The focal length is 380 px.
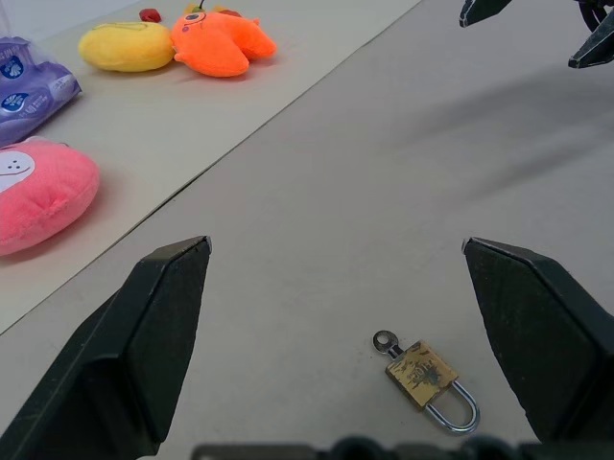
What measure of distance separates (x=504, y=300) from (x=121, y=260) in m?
0.225

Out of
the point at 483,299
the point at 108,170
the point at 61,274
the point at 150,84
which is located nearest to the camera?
the point at 483,299

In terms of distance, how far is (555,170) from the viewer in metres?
0.266

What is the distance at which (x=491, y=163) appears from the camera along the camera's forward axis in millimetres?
277

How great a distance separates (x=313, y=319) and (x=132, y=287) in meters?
0.139

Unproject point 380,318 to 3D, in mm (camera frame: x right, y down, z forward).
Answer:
(38, 46, 197)

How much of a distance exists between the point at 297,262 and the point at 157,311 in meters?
0.160

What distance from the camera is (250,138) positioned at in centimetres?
32.4

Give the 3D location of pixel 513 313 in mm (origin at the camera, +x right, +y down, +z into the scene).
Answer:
(45, 18, 81)

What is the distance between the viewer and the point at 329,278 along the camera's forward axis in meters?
0.217

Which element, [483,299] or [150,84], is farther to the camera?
[150,84]

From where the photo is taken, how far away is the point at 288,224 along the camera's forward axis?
0.818ft

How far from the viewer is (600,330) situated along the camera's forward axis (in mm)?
61

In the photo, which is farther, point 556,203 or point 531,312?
point 556,203

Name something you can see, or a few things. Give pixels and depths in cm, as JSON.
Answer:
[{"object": "key", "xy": [386, 341], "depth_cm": 18.7}, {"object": "silver shackle", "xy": [453, 415], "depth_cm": 16.3}]

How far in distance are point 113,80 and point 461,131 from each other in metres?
0.367

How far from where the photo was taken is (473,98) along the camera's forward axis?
1.106 ft

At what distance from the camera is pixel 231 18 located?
0.402m
